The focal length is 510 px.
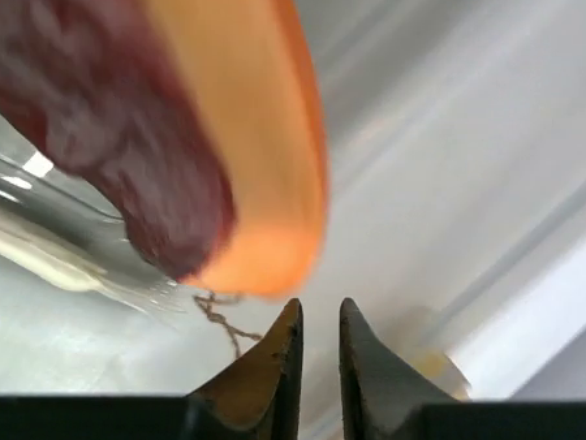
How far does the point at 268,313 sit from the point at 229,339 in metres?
0.025

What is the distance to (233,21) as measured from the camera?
0.143 m

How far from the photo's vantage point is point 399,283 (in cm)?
32.5

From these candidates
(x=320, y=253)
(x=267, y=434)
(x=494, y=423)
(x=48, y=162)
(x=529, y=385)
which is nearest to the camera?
(x=494, y=423)

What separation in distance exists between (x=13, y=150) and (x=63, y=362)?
0.360 feet

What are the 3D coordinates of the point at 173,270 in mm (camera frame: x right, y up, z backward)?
(-43, -18, -186)

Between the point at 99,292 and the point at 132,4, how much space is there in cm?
11.9

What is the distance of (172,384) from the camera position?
276mm

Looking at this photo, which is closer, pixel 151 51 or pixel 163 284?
pixel 151 51

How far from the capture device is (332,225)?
0.255m

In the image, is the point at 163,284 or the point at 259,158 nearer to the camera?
the point at 259,158

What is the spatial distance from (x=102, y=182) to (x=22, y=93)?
3.3 centimetres

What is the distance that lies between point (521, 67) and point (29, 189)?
0.223 metres

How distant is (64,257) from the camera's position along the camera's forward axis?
7.34 inches

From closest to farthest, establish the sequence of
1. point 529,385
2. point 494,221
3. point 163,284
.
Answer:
1. point 163,284
2. point 494,221
3. point 529,385

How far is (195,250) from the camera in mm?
181

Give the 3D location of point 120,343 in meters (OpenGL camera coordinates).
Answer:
(-0.079, -0.057, -0.235)

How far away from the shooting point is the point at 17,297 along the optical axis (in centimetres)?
19.2

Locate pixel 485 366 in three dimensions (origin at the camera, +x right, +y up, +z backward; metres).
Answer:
(0.208, -0.159, -0.531)

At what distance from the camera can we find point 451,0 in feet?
0.658

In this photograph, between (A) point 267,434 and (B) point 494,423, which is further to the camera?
(A) point 267,434

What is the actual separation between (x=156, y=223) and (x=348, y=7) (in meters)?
0.099

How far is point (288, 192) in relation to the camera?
0.594 feet
